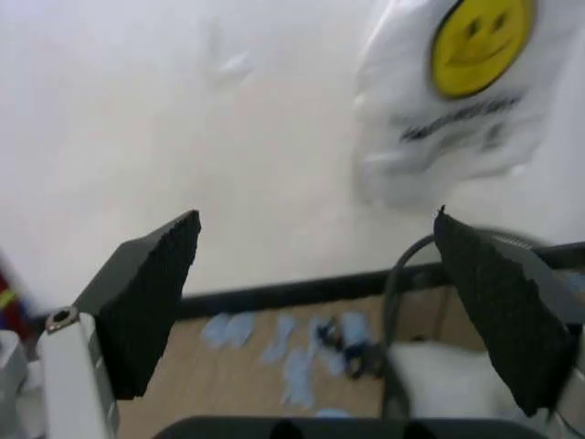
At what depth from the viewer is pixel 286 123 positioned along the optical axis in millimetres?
452

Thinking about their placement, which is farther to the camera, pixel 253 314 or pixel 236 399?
pixel 253 314

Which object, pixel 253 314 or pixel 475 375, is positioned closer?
pixel 475 375

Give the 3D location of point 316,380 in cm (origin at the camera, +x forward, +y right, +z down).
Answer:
(52.9, 4.6, 20.9)

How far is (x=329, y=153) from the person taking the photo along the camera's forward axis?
1.582 ft

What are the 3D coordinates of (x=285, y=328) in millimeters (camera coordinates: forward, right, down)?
(595, -10, 158)

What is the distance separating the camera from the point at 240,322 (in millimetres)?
608

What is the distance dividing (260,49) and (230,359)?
1.344 feet

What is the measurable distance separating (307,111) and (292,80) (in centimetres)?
4.2

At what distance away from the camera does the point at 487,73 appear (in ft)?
1.403

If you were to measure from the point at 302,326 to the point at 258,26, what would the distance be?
410mm

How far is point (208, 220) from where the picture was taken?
52.3 centimetres

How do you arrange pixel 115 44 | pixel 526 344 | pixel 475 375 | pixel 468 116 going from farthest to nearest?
pixel 468 116 > pixel 115 44 > pixel 475 375 > pixel 526 344

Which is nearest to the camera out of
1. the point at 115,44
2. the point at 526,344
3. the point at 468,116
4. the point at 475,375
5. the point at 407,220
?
the point at 526,344

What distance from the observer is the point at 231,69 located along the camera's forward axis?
0.411 m

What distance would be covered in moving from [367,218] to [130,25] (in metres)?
0.426

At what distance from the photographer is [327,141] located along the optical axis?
47.2cm

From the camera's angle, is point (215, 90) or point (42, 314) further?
point (42, 314)

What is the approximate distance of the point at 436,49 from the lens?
1.279 feet

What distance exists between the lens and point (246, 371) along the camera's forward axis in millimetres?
547

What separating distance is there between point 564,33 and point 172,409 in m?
0.749

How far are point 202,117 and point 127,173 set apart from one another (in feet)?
0.470

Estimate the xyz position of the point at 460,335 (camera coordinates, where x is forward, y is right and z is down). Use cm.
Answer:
(57.1, 32.6, 16.2)
